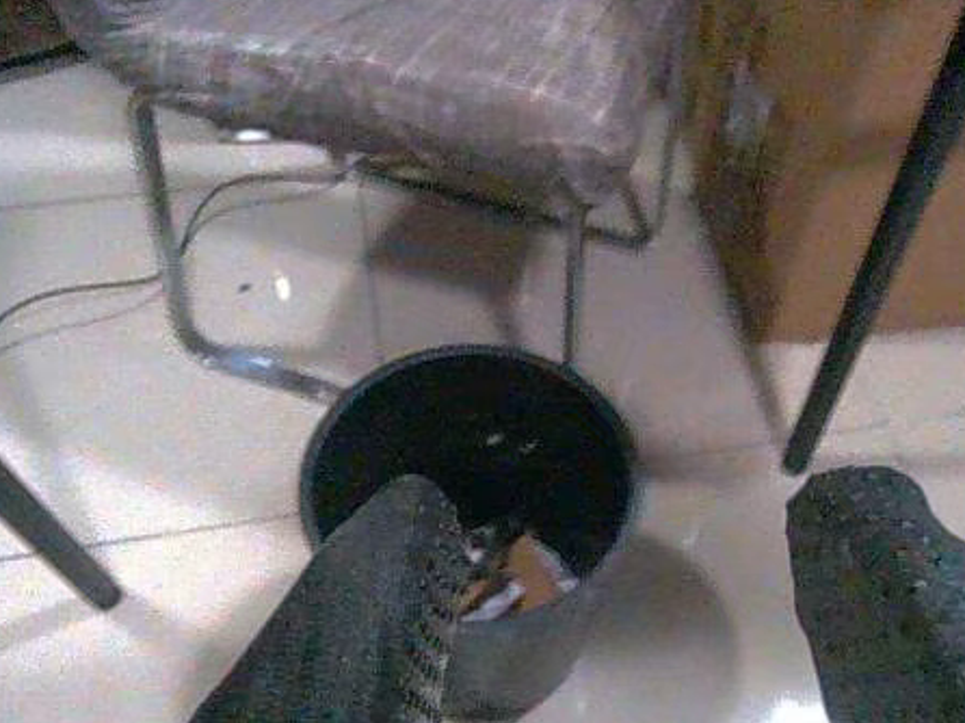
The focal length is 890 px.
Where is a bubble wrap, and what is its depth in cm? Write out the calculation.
Pixel: (496, 53)
Opposite edges: (104, 64), (663, 64)
Span in the image = 663 - 104 = 559 px
True span: about 42.3 cm
Distance = focal length * true span / span in the image = 890 * 42.3 / 559 = 67.3 cm
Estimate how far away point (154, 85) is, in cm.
66.3
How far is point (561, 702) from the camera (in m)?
0.795
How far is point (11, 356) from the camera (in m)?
0.985
